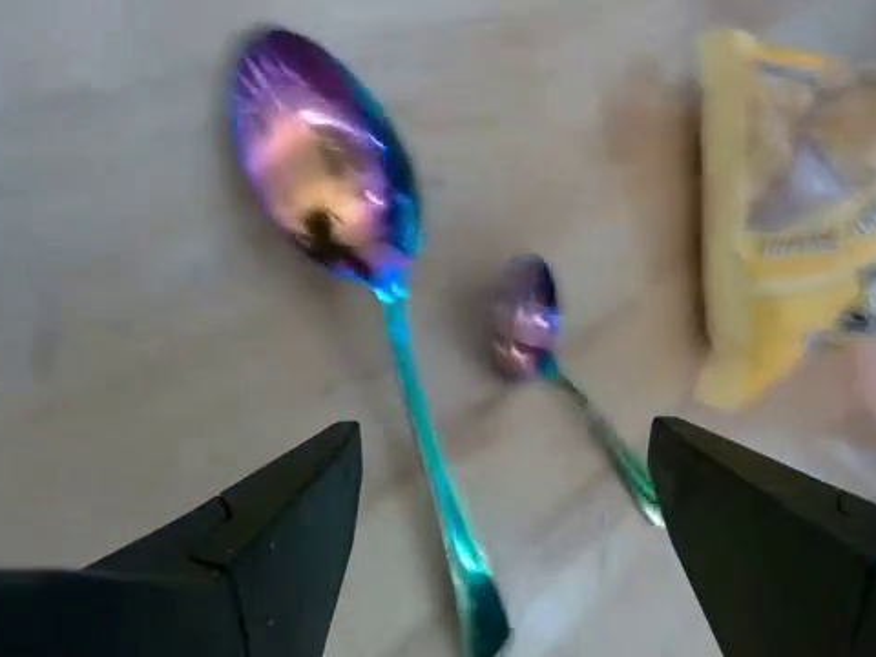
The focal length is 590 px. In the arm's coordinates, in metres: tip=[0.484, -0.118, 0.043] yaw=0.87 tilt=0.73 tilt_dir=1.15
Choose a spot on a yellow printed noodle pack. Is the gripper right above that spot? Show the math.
Yellow printed noodle pack: pixel (833, 156)
Where the gripper would land: (370, 392)
Gap right in the image ≈ 0.152 m
Gap up in the image ≈ 0.063 m
Image right, in the arm's axes = (cos(yaw), sin(yaw)) = (cos(0.87), sin(0.87)) = (0.645, 0.764)
Image up, in the arm's axes = (-sin(yaw), cos(yaw)) = (-0.764, 0.645)
Move = gap right × image right + gap up × image up = 0.152 × (0.645, 0.764) + 0.063 × (-0.764, 0.645) = (0.050, 0.157) m
Target = tip + move = (0.484, -0.118) + (0.050, 0.157) = (0.534, 0.039) m
Length of the move = √(0.050² + 0.157²) = 0.165 m
Lined up (within 0.02 m)? 0.165 ≥ 0.02, so no
